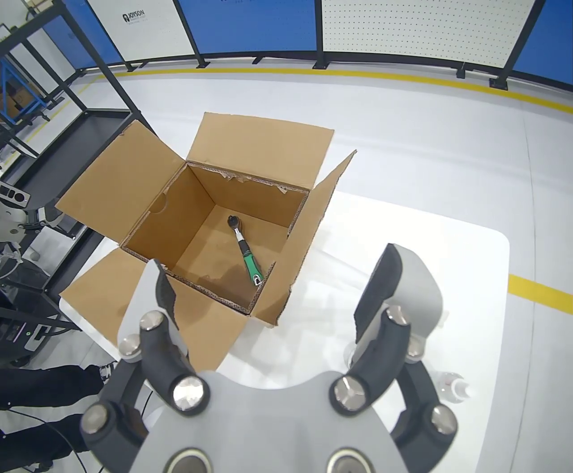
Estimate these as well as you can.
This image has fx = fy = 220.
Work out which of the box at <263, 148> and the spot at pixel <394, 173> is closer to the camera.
the box at <263, 148>
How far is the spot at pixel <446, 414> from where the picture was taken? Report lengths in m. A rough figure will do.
about 0.06 m
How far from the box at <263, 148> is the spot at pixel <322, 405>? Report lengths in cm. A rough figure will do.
about 42 cm
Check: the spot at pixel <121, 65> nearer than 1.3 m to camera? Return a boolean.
false
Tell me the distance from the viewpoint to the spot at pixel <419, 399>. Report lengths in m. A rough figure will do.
about 0.07 m
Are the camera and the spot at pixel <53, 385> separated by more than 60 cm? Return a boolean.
true
